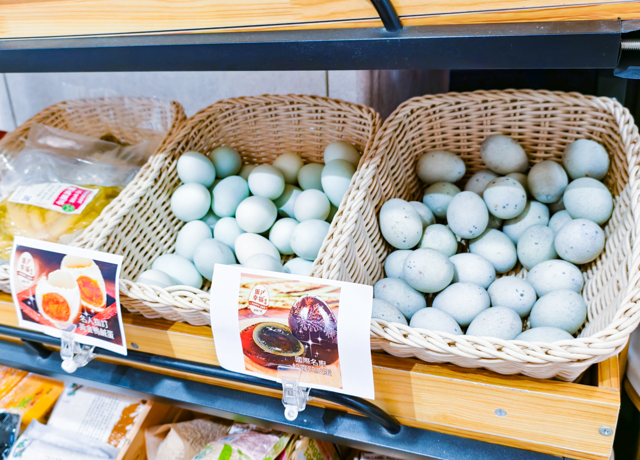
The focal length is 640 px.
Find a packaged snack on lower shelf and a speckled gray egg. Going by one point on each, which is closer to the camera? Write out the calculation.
Packaged snack on lower shelf: at (96, 413), depth ≈ 86.2 cm
Speckled gray egg: at (544, 334), depth ≈ 66.2 cm
Depths: 66.2 < 86.2
Closer: speckled gray egg
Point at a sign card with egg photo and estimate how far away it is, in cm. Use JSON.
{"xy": [293, 328], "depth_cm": 61.7}
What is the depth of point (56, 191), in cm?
88.3
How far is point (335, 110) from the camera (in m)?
0.924
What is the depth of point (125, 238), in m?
0.824
